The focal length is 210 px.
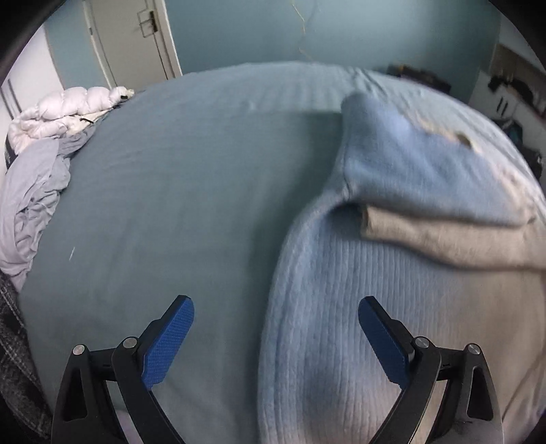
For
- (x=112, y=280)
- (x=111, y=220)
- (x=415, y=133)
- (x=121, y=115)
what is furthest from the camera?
(x=121, y=115)

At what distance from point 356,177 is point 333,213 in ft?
0.18

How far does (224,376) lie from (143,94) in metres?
0.84

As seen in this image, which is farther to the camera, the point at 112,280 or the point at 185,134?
the point at 185,134

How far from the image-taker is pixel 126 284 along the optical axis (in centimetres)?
19.6

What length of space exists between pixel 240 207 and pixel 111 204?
0.23 meters

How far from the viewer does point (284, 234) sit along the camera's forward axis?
21.9 cm

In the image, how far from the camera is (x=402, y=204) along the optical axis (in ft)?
0.70

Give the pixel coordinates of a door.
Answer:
(137, 37)

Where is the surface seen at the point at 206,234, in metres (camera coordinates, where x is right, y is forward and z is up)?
(-0.078, 0.223, 0.001)

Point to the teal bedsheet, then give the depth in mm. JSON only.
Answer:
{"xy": [171, 188], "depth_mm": 262}

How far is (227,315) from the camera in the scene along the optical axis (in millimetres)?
181

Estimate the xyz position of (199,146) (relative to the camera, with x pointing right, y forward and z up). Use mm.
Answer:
(-126, 303, 144)

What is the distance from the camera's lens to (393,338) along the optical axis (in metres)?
0.07

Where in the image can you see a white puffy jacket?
(61, 113)

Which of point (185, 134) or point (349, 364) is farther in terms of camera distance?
point (185, 134)

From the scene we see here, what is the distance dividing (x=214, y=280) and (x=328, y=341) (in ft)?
0.39

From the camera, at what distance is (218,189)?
0.835 ft

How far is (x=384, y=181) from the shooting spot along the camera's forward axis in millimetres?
219

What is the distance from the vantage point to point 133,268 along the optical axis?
0.675 feet
